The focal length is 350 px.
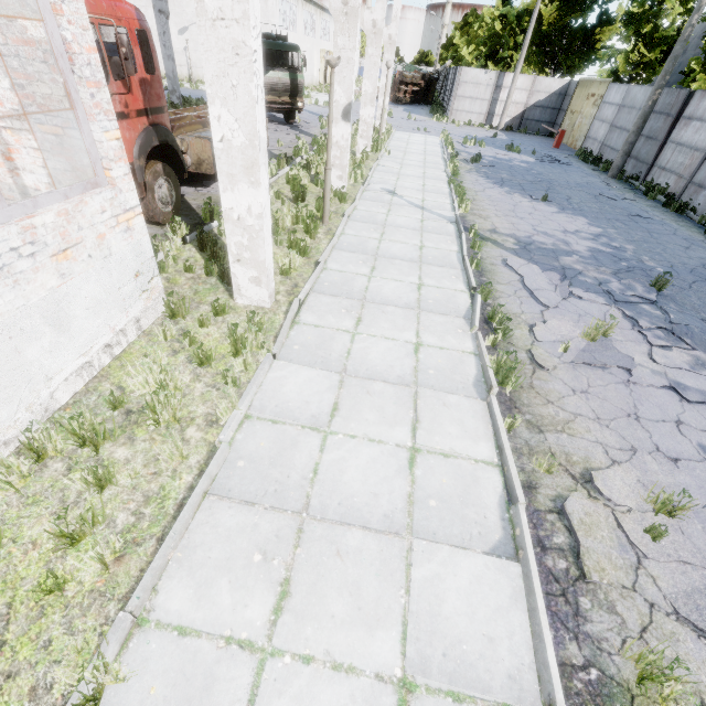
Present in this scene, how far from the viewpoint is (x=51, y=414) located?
3900 mm

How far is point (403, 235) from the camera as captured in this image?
9008 mm

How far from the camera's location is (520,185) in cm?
1458

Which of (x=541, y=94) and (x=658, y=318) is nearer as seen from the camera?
(x=658, y=318)

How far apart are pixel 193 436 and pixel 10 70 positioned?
4.24 meters

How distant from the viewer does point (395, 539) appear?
3232 millimetres

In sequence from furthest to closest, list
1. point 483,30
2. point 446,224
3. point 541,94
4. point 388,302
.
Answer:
point 483,30, point 541,94, point 446,224, point 388,302

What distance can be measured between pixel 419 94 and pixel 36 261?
48.6 meters

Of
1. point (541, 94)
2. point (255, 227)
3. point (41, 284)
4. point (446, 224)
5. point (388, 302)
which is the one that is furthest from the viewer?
point (541, 94)

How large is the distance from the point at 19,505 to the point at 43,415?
1021 millimetres

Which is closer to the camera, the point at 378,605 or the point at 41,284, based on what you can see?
the point at 378,605

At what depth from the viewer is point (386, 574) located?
3008 millimetres

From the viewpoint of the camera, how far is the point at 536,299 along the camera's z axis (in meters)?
7.08

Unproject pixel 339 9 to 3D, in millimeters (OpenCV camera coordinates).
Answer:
(-338, -8419, 8648)

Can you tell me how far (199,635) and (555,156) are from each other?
2724 centimetres

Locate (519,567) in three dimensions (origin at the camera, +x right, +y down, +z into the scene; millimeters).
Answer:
(1458, 1884, 3100)

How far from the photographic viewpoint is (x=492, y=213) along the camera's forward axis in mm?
11258

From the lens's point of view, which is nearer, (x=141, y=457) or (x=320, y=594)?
(x=320, y=594)

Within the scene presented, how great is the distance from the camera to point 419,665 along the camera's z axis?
2551mm

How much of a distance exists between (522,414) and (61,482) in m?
5.14

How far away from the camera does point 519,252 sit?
8.95 m

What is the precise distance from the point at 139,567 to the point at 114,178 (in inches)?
165

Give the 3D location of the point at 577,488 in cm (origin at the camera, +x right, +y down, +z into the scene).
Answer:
(244, 147, 383)
